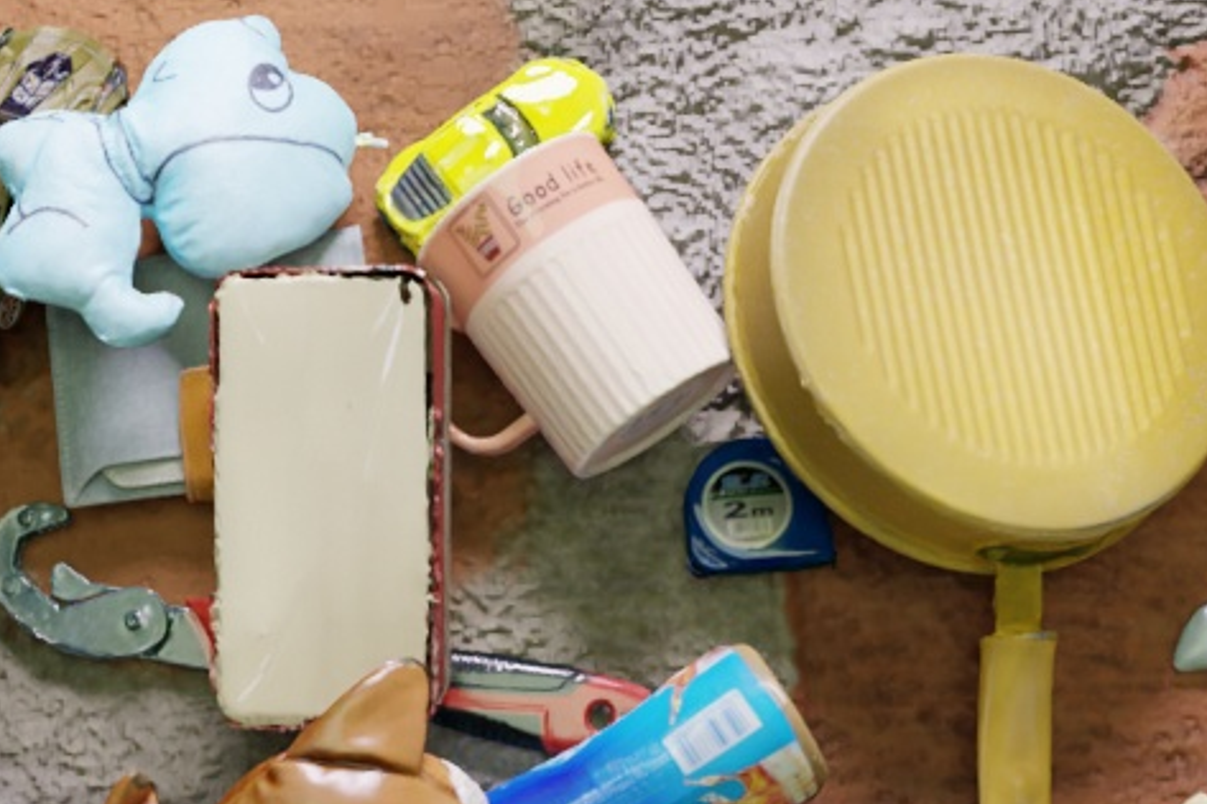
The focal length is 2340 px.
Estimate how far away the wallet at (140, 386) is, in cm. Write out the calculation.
Edge pixels: (45, 317), (370, 262)
Physical size ≈ 13.1 cm
Size in the image = √((370 - 45)² + (317 - 262)²) = 330 px
Depth = focal length · physical size / size in the image = 2340 · 13.1 / 330 = 92.9 cm
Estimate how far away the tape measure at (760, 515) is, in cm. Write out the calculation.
Edge pixels: (683, 516), (830, 517)
Physical size ≈ 5.6 cm
Size in the image = √((830 - 683)² + (517 - 516)²) = 147 px
Depth = focal length · physical size / size in the image = 2340 · 5.6 / 147 = 89.1 cm
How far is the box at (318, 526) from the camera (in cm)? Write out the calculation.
Edge pixels: (295, 268), (295, 729)
Physical size ≈ 16.9 cm
Size in the image = 729 - 268 = 461 px
Depth = focal length · physical size / size in the image = 2340 · 16.9 / 461 = 85.8 cm
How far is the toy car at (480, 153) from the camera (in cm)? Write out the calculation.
Edge pixels: (379, 213), (605, 83)
Physical size ≈ 10.4 cm
Size in the image = √((605 - 379)² + (213 - 83)²) = 261 px
Depth = focal length · physical size / size in the image = 2340 · 10.4 / 261 = 93.2 cm
